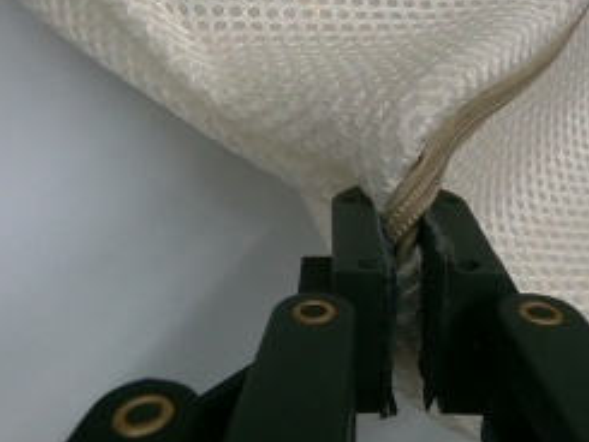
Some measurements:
In camera coordinates, the spot at pixel (x=210, y=224) has a depth of 15.9 cm.
In camera coordinates, the spot at pixel (x=135, y=166) has a depth of 16.6 cm.
In camera coordinates, the spot at pixel (x=128, y=241) has a depth of 15.4 cm.
